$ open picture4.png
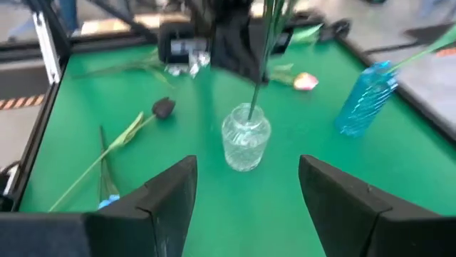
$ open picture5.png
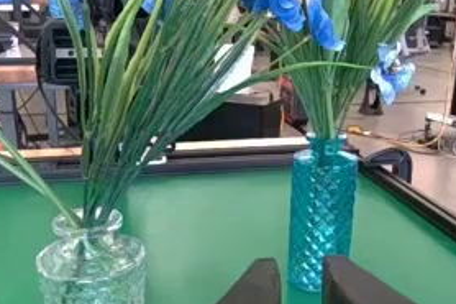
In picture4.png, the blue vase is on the right.
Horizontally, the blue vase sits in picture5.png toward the right.
